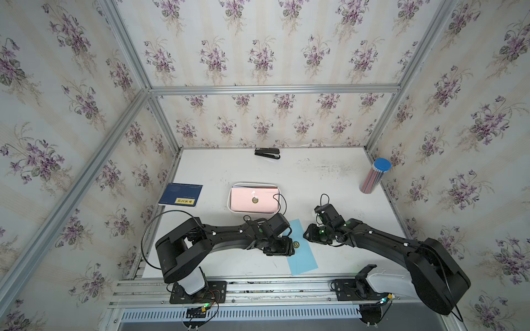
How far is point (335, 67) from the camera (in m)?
0.921
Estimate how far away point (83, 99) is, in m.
0.643
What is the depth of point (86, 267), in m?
0.647
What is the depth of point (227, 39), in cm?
83.3
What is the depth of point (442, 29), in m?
0.767
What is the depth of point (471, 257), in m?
0.683
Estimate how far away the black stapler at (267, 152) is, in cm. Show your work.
Endpoints: (255, 149), (279, 154)
Real span ≈ 15.0 cm
Apparent span = √((279 - 255)² + (154 - 149)²) = 25 px
Focal length ≈ 200 px
Depth = focal length · real span / apparent span = 200 · 15.0 / 25 = 120.0 cm
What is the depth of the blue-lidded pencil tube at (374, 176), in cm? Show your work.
Endpoints: (360, 192), (387, 159)
Real span ≈ 21.1 cm
Apparent span = √((387 - 360)² + (192 - 159)²) = 43 px
Depth = focal length · real span / apparent span = 200 · 21.1 / 43 = 98.1 cm
